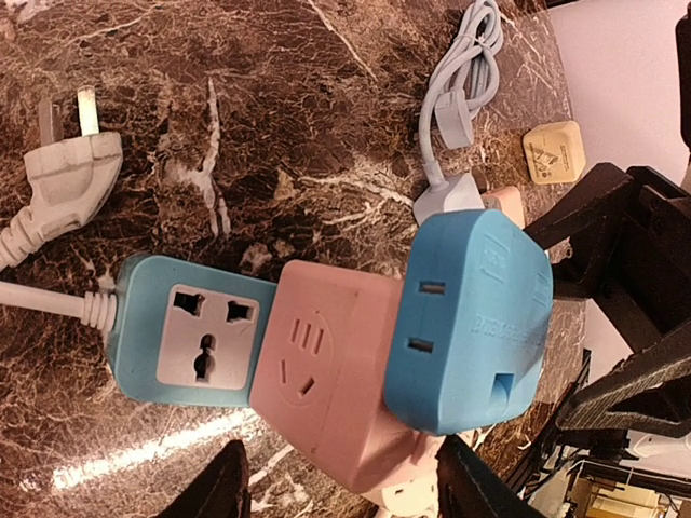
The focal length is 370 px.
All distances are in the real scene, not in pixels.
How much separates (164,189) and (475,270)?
0.119m

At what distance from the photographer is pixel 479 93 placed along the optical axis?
0.789ft

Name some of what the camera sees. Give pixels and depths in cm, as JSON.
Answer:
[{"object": "pink adapter", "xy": [324, 379], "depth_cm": 9.9}, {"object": "teal power strip", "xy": [179, 335], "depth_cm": 11.2}]

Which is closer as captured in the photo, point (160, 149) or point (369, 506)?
point (160, 149)

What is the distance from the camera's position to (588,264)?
5.51 inches

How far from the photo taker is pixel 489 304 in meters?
0.080

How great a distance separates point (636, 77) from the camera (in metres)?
0.455

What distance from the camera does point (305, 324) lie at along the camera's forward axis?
11.3 cm

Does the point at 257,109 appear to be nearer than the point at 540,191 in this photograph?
Yes

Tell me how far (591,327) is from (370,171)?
0.692 m

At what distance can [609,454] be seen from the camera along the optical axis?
0.388 metres

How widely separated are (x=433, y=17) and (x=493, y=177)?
148 millimetres

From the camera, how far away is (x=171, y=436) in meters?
0.137

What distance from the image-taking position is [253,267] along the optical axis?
0.162 meters

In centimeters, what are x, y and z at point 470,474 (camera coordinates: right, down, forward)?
(2.9, 4.6, 6.7)

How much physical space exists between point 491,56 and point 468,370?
265 millimetres

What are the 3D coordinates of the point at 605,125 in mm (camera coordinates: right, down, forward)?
(495, -248, 526)
